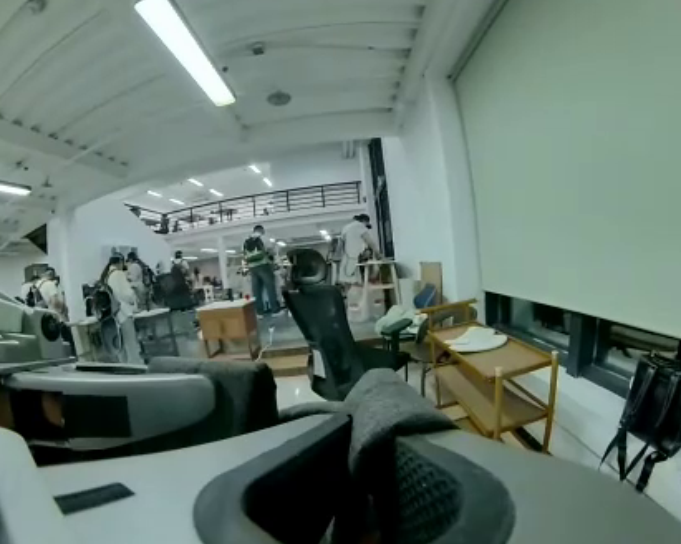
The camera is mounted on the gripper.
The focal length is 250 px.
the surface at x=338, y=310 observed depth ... 1.1 meters
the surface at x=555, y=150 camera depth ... 0.9 meters
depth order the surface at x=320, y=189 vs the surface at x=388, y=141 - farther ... The surface at x=320, y=189
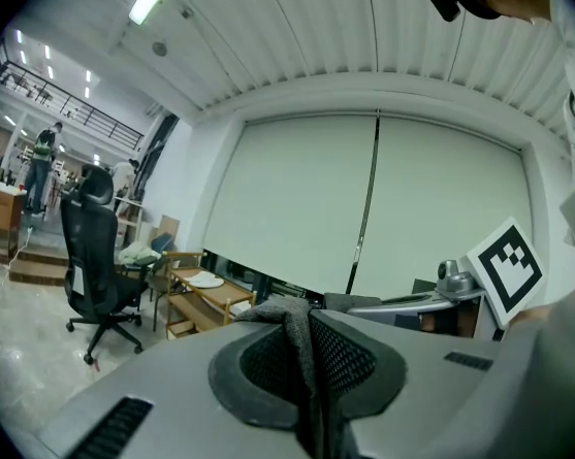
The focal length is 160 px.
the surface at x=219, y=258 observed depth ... 2.0 meters
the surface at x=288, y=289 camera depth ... 1.5 meters
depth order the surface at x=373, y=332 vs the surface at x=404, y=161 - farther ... The surface at x=404, y=161
